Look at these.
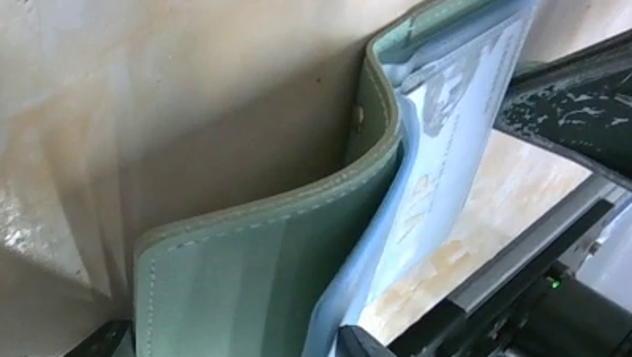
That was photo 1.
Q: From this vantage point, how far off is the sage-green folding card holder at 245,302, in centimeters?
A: Depth: 13.9 cm.
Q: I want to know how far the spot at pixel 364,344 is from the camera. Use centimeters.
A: Depth: 12.7 cm.
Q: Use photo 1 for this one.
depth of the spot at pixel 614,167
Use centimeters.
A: Close to 22.1 cm.
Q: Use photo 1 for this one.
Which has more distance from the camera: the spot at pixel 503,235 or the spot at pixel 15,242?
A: My answer is the spot at pixel 503,235.
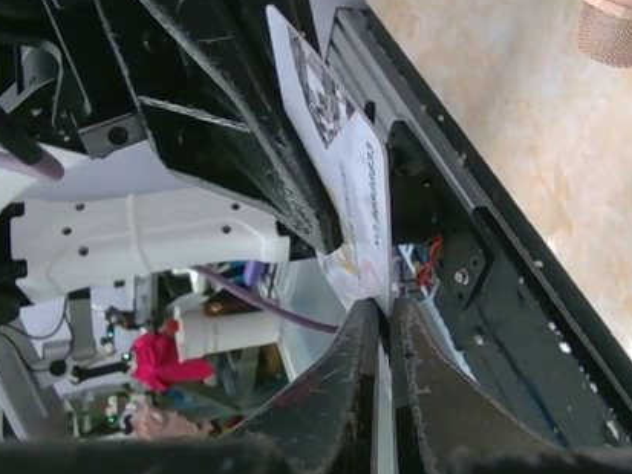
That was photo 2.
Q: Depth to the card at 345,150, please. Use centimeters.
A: I'd say 13.2 cm.
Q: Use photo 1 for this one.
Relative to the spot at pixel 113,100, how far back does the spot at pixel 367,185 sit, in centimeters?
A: The spot at pixel 367,185 is farther by 2.7 cm.
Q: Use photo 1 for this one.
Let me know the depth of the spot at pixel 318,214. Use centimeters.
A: Roughly 13.3 cm.
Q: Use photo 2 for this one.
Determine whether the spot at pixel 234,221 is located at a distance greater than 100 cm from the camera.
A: No
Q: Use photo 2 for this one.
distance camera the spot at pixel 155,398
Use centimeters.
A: 340.0 cm from the camera.
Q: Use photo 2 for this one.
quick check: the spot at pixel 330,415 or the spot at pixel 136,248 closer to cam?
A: The spot at pixel 330,415.
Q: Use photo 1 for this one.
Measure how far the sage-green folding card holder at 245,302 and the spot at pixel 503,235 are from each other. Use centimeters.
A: Around 24.5 cm.
